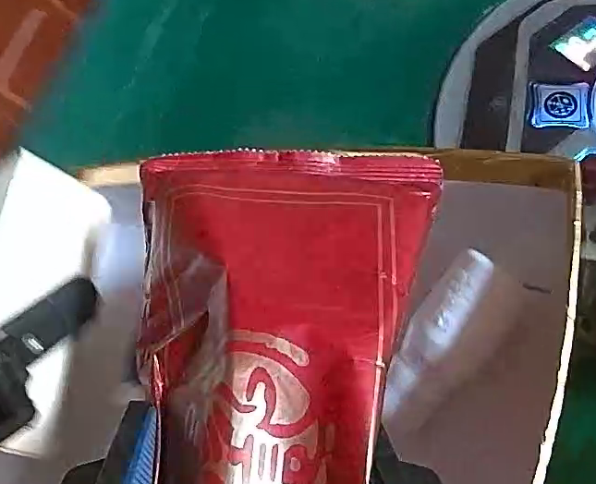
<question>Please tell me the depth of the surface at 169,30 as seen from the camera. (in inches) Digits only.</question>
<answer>14.3</answer>
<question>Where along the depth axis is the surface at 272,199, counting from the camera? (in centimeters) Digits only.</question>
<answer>9.8</answer>
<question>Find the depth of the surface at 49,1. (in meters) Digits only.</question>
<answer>1.131</answer>
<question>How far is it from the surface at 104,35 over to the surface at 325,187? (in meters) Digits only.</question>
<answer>0.387</answer>
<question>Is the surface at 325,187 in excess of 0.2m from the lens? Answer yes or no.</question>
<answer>no</answer>
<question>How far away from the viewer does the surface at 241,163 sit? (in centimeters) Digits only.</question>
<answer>10.0</answer>
